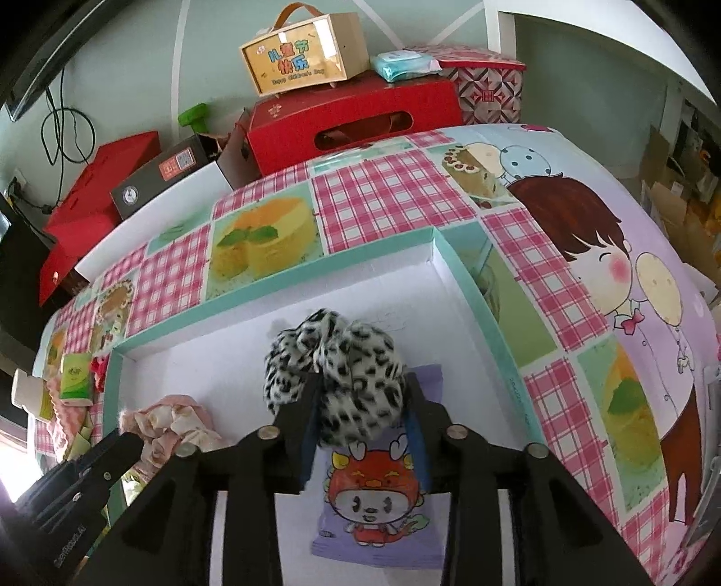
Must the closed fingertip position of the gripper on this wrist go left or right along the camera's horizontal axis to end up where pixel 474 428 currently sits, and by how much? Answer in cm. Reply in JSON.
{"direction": "right", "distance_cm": 5.8}

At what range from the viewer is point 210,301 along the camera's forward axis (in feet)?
0.575

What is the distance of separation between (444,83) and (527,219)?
11.90 inches

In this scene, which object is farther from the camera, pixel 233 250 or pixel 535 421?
pixel 233 250

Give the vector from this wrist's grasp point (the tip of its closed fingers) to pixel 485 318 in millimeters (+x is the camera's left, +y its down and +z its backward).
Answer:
(-63, -32, -2)

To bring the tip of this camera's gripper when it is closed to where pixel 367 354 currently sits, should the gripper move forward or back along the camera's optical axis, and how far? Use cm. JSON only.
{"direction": "back", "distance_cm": 1.8}

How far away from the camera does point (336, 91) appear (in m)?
0.337

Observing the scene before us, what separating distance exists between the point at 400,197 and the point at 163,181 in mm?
345

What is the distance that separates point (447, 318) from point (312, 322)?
0.079 metres

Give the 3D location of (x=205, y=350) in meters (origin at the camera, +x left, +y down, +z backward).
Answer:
(0.117, 0.030, -0.185)

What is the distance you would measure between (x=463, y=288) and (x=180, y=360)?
0.213 meters

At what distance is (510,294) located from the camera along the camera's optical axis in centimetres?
16.0

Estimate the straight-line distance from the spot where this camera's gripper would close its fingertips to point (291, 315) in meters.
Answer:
0.079

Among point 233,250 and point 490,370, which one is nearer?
point 490,370

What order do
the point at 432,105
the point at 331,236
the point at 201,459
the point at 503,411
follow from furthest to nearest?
the point at 432,105 > the point at 331,236 > the point at 503,411 > the point at 201,459

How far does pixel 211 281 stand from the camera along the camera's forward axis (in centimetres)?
22.5

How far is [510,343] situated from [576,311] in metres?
0.057

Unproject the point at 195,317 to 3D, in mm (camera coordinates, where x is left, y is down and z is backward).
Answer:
(121, 5, -180)

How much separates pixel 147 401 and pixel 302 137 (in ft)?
1.232

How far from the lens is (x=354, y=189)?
0.790 feet

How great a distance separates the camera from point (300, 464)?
0.227 ft

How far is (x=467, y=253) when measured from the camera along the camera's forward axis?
0.598 ft

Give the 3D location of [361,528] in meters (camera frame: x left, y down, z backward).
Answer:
(-0.001, 0.095, -0.093)

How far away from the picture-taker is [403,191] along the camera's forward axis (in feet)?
0.747

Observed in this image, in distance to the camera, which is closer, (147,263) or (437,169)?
(437,169)

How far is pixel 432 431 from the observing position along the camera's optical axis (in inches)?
3.17

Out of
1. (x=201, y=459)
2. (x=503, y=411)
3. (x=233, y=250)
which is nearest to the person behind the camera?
(x=201, y=459)
